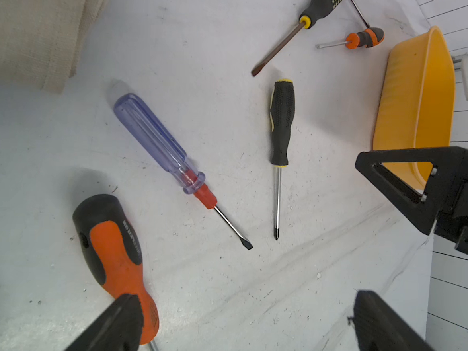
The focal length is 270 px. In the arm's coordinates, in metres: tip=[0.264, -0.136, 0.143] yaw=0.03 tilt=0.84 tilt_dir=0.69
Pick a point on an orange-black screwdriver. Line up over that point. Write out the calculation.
Orange-black screwdriver: pixel (108, 240)
Going straight down, the gripper lands at: (132, 236)
Offset right in the image ≈ -0.015 m
Offset up in the image ≈ 0.001 m
Image right, in the arm's axes = (cos(yaw), sin(yaw)) = (cos(0.03), sin(0.03)) = (1.000, 0.030)
Image up, in the arm's axes = (-sin(yaw), cos(yaw)) = (-0.030, 1.000)
Move = offset right · image right + offset up · image up = -0.015 · (1.000, 0.030) + 0.001 · (-0.030, 1.000) = (-0.015, 0.001) m
Goal = tip + move = (0.264, -0.136) + (-0.015, 0.001) = (0.249, -0.135) m
Distance to move = √((-0.015)² + 0.001²) = 0.015 m
Lined up before the move (within 0.02 m)? 0.015 < 0.02, so yes
